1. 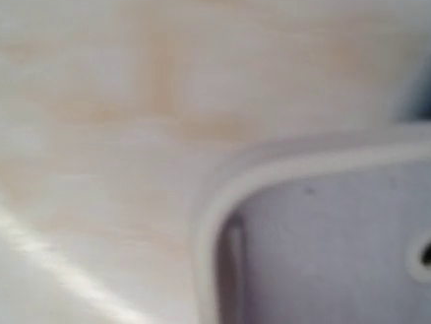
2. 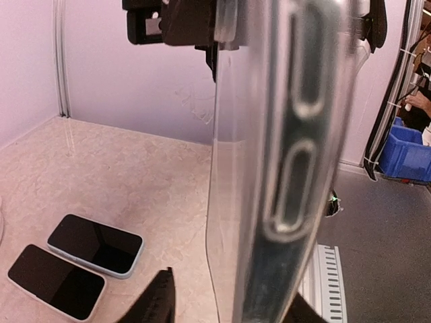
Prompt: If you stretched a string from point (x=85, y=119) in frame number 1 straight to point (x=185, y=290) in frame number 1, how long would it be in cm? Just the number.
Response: 8.7

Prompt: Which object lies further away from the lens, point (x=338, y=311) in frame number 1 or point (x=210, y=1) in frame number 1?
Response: point (x=210, y=1) in frame number 1

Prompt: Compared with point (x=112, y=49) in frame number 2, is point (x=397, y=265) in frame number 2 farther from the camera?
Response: nope

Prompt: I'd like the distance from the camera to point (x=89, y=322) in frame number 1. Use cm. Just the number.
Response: 21.3

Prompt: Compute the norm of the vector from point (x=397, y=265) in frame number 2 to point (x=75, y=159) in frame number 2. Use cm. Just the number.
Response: 70.7

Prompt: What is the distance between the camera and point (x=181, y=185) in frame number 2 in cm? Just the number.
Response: 46.3

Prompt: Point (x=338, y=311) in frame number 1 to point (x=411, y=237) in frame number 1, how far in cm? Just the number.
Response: 3.6

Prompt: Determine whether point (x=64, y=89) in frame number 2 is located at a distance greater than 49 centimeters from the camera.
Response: yep

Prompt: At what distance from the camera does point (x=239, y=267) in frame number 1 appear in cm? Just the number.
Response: 16.9

